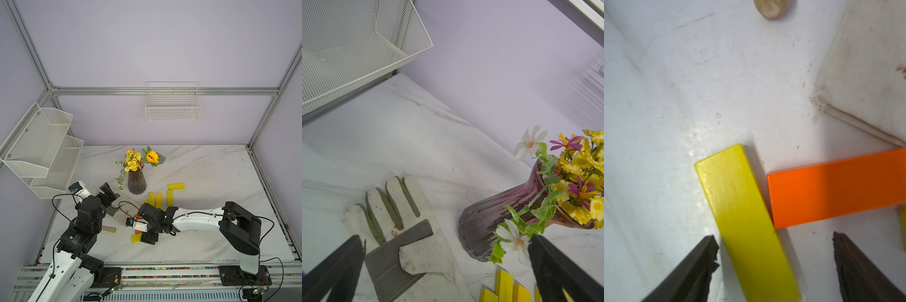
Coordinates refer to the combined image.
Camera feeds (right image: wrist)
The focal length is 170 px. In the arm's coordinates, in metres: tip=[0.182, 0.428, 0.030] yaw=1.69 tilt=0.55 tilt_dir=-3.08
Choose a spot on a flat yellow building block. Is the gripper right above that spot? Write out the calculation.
Flat yellow building block: pixel (743, 217)
Going straight down, the gripper lands at: (774, 244)
Gap right in the image ≈ -0.019 m
Gap up in the image ≈ 0.013 m
Image right, in the arm's axes = (cos(yaw), sin(yaw)) = (cos(1.69), sin(1.69)) = (-0.119, 0.993)
Image up, in the arm's axes = (-sin(yaw), cos(yaw)) = (-0.993, -0.119)
Move = gap right × image right + gap up × image up = -0.019 × (-0.119, 0.993) + 0.013 × (-0.993, -0.119) = (-0.011, -0.020) m
Target = tip + move = (0.182, 0.428) + (-0.011, -0.020) = (0.171, 0.408) m
Distance to move = √((-0.011)² + (-0.020)²) = 0.023 m
Lined up (within 0.02 m)? 0.023 ≥ 0.02, so no
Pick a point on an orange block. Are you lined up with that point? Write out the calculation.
Orange block: pixel (845, 185)
Going straight down, the gripper lands at: (774, 244)
Gap right in the image ≈ 0.040 m
Gap up in the image ≈ 0.030 m
Image right, in the arm's axes = (cos(yaw), sin(yaw)) = (cos(1.69), sin(1.69)) = (-0.119, 0.993)
Image up, in the arm's axes = (-sin(yaw), cos(yaw)) = (-0.993, -0.119)
Move = gap right × image right + gap up × image up = 0.040 × (-0.119, 0.993) + 0.030 × (-0.993, -0.119) = (-0.035, 0.036) m
Target = tip + move = (0.182, 0.428) + (-0.035, 0.036) = (0.147, 0.464) m
Distance to move = √((-0.035)² + 0.036²) = 0.050 m
Lined up (within 0.02 m)? 0.050 ≥ 0.02, so no
